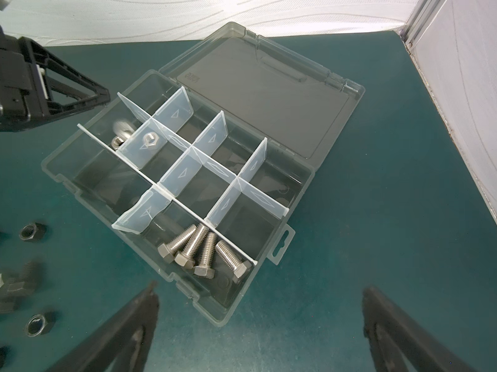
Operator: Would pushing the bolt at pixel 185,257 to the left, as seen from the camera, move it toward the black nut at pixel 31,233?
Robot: Yes
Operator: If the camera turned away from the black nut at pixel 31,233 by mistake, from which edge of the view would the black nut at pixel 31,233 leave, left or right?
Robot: Left
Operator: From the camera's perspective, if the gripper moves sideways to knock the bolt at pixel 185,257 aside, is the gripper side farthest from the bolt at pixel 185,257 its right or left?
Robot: Right
